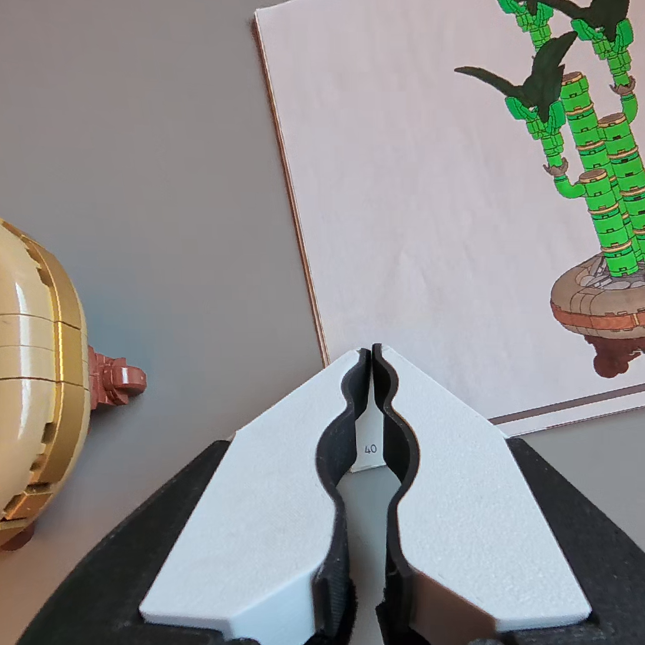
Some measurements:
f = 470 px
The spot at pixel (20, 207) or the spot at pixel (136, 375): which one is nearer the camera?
spot at pixel (136, 375)
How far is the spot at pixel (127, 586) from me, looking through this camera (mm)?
67
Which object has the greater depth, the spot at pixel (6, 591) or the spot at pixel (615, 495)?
spot at pixel (6, 591)
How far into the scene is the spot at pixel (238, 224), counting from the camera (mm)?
181
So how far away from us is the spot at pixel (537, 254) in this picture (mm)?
153
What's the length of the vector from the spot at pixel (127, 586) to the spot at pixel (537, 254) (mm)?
144
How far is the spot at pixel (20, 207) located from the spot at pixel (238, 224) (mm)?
88
